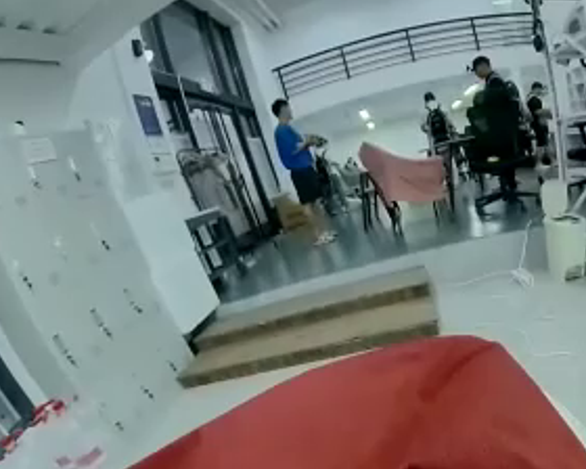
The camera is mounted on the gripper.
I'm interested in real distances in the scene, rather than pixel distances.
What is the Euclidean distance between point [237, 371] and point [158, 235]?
~1.1 meters
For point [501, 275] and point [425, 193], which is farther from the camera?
Point [425, 193]
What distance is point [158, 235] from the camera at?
~2.4 meters
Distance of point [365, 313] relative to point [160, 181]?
~2.4 meters
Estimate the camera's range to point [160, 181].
~3.3 meters
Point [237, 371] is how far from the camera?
~1.9 meters
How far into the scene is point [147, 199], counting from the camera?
~2.4 meters
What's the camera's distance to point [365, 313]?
~1.8 meters
